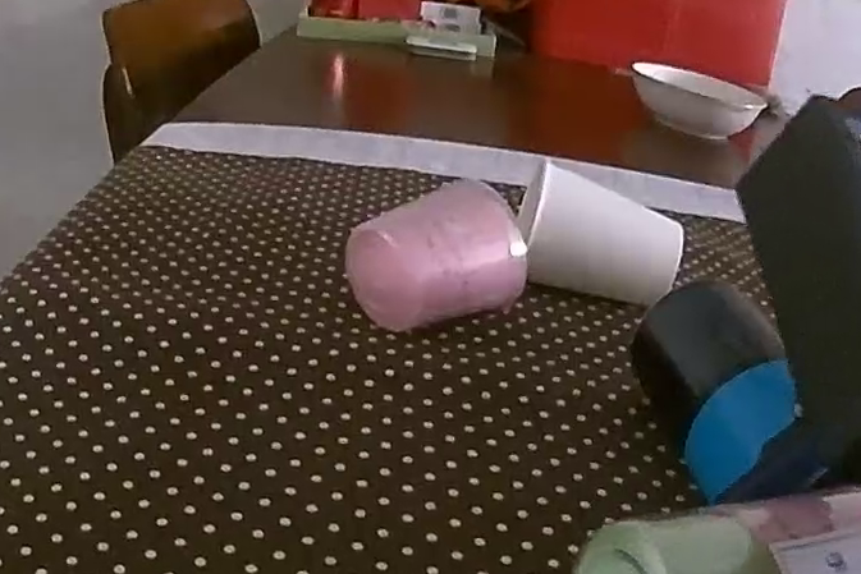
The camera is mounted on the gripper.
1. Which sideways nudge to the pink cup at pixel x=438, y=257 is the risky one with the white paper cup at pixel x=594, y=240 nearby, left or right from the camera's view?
Right
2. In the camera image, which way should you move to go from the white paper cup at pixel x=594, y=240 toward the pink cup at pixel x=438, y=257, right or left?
Left
